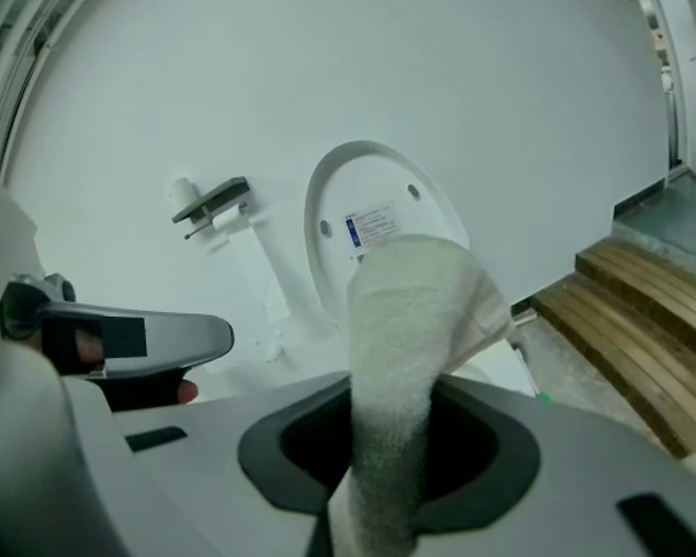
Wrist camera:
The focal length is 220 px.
Question: From where the camera stands, is the spot at (x=394, y=397) or the spot at (x=434, y=119) closer?
Answer: The spot at (x=394, y=397).

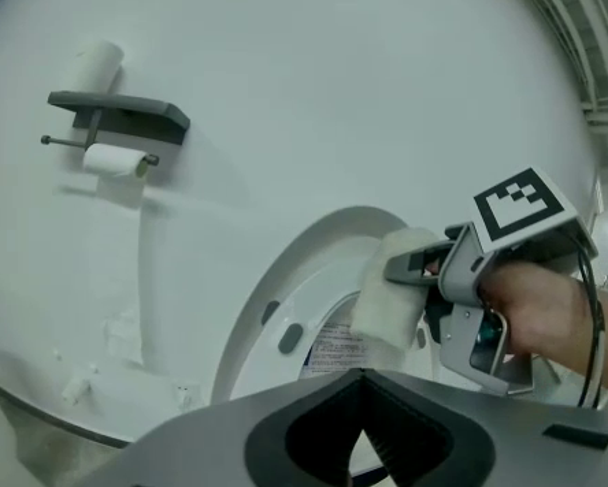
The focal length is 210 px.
Question: From where the camera stands, is the lid at (x=308, y=260) or the cloth at (x=390, y=289) closer?
Answer: The cloth.

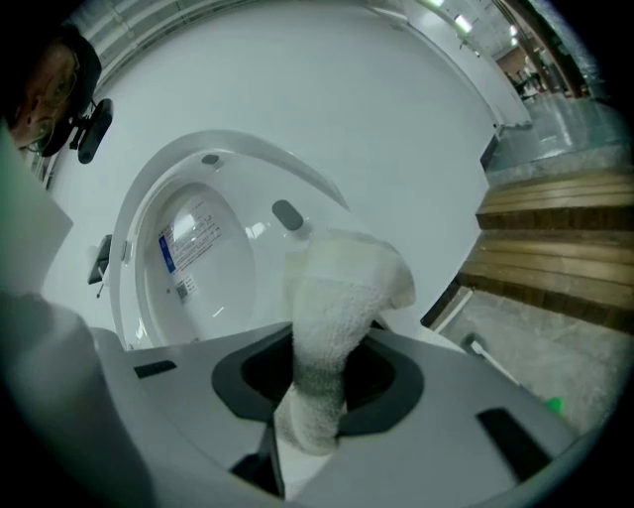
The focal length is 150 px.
Question: From where the camera stands, is the spot at (x=356, y=142) or the cloth at (x=338, y=297) closer?
Answer: The cloth at (x=338, y=297).

